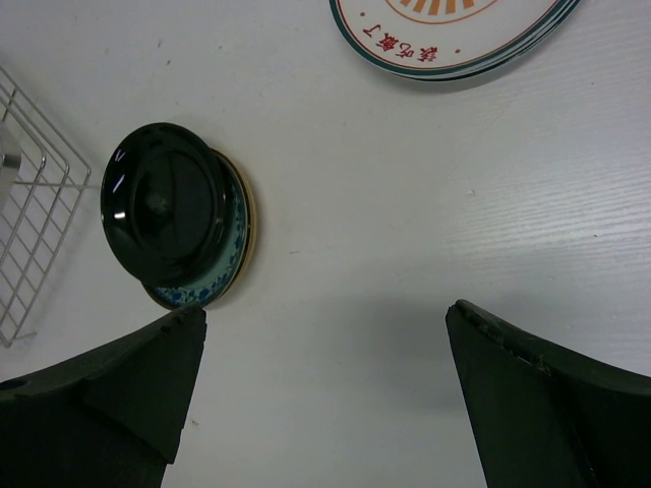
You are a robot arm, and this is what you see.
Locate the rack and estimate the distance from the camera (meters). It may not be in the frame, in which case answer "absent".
[31, 203], 0.530 metres
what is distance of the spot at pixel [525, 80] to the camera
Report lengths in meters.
Looks like 0.263 metres.
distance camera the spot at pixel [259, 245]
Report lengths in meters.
About 0.360 metres from the camera.
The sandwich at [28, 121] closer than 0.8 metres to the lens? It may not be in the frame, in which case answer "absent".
absent
